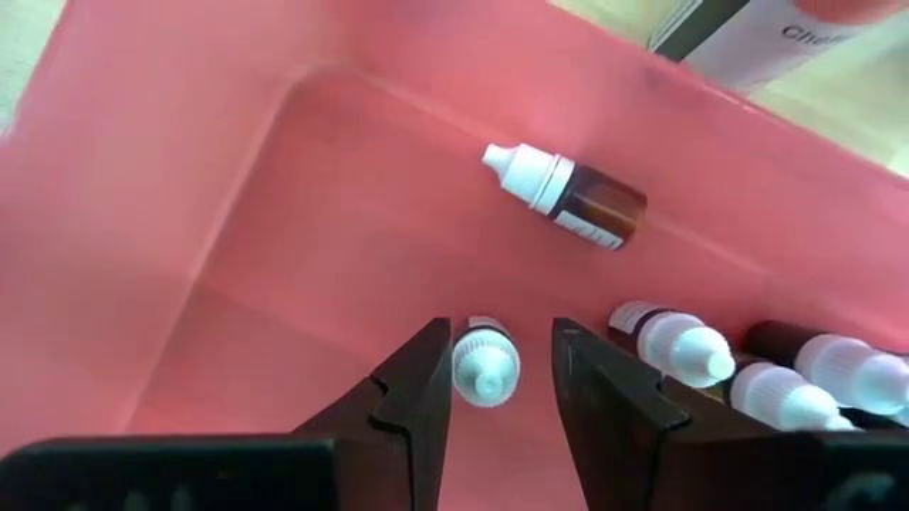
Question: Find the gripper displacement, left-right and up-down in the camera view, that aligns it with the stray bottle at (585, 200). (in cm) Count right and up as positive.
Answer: (2.4, 2.4)

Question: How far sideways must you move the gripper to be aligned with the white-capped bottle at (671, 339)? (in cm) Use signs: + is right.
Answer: 4.0

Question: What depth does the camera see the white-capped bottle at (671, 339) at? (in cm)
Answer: 11.1

